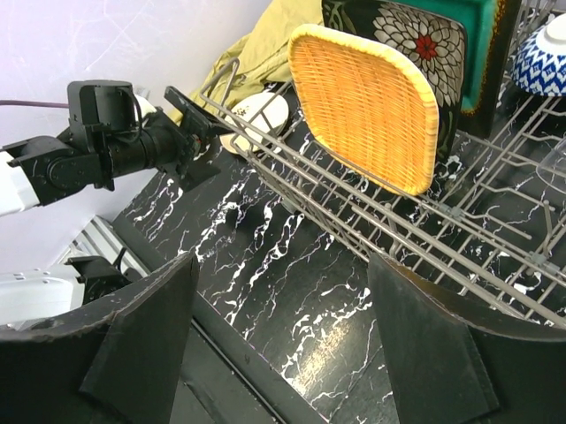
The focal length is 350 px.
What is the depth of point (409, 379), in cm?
10.2
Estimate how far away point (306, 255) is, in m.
0.524
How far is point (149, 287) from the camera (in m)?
0.104
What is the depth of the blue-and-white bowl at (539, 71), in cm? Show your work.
Actual span: about 8.4 cm
Edge pixels: (539, 29), (539, 94)
Apparent span = 94 - 29 = 65 px
Depth = focal length * actual span / apparent span = 350 * 8.4 / 65 = 45.2 cm
